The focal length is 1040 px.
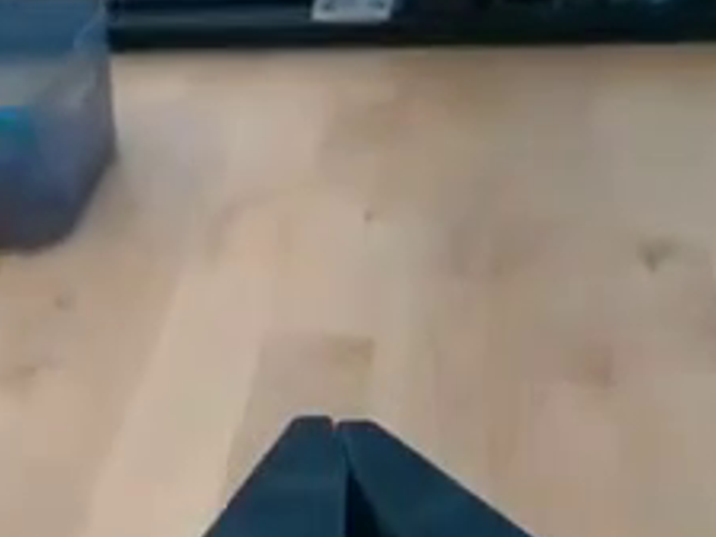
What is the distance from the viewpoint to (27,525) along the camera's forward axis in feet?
1.191

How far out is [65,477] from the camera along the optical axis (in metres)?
0.380

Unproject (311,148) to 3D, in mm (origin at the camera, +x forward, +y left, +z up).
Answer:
(572, 27, 65)

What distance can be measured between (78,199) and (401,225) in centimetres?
16.4

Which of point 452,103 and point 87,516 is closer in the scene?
point 87,516

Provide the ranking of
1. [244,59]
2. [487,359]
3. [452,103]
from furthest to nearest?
[244,59], [452,103], [487,359]

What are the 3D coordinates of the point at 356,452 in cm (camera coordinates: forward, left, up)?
(9.5, 0.0, -1.7)

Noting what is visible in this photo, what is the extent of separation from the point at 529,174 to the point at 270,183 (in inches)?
5.17

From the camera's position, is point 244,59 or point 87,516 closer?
point 87,516

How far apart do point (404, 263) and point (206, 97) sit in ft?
0.705

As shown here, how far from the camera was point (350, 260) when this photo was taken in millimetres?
486

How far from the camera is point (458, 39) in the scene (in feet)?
2.168

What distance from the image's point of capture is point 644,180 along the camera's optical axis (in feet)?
1.724

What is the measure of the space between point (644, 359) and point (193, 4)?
0.428 metres

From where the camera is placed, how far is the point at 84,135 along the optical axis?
1.728 feet

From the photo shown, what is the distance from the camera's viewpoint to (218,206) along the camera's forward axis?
0.528m

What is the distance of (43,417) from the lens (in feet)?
1.341

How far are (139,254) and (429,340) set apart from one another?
0.509 ft

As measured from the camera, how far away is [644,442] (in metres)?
0.385

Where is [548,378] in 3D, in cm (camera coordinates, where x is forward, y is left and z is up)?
(41.4, -7.2, -4.3)

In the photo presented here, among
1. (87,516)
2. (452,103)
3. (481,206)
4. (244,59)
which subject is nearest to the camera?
(87,516)

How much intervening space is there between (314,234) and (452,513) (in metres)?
0.425

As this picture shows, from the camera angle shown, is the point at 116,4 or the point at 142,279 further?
the point at 116,4
